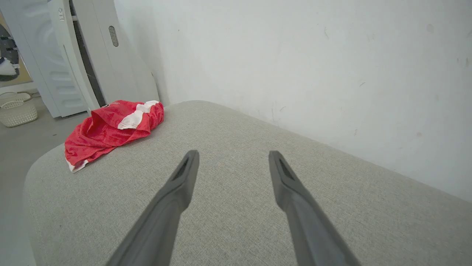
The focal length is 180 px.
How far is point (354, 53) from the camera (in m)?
0.425
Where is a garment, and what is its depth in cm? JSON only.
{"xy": [123, 121], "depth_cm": 40.2}
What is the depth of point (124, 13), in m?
1.077
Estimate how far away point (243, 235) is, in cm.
21.4
